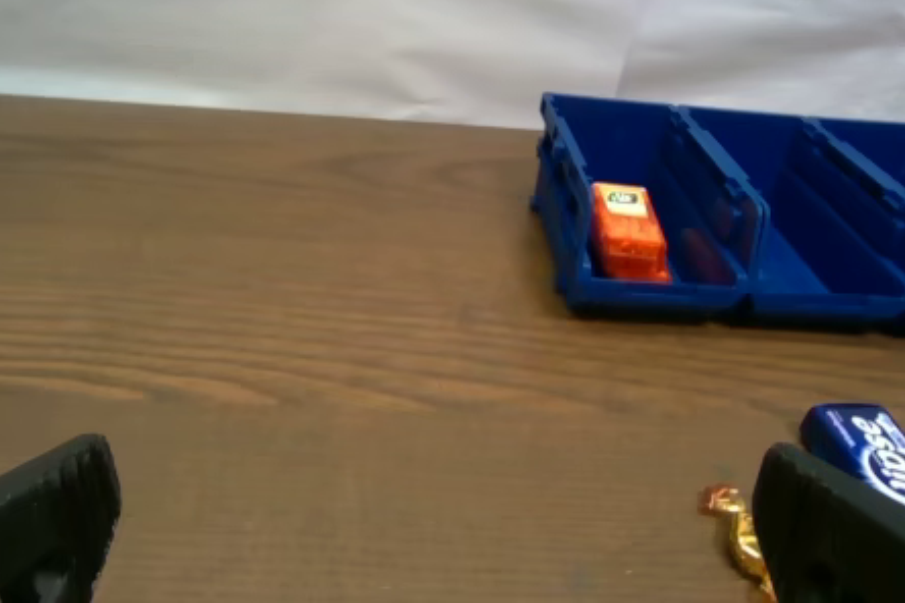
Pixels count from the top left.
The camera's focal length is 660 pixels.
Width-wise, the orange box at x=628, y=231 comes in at 4 centimeters.
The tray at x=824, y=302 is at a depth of 38 centimeters.
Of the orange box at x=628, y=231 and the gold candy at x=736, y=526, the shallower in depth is the gold candy.
